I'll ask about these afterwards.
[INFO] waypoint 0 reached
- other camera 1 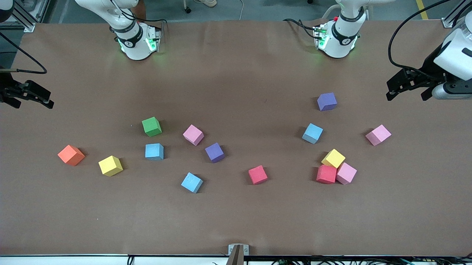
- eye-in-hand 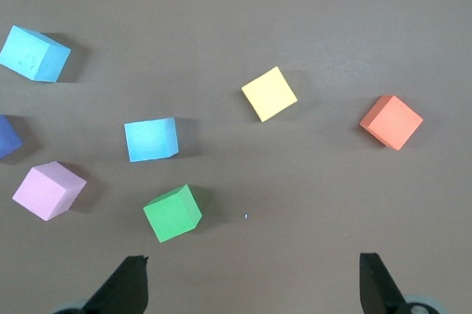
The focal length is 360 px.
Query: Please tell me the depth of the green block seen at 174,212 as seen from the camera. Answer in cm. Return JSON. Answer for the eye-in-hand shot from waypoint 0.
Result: {"estimate_cm": 55.0}
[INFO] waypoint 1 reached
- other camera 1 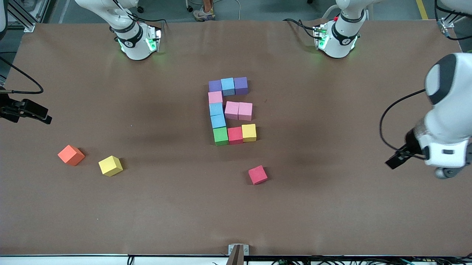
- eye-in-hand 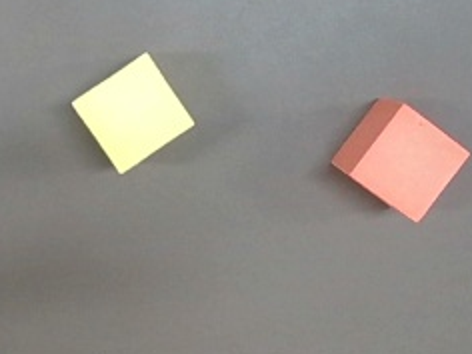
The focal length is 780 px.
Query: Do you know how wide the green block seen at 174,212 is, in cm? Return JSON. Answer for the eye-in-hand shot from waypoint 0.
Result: {"estimate_cm": 7.8}
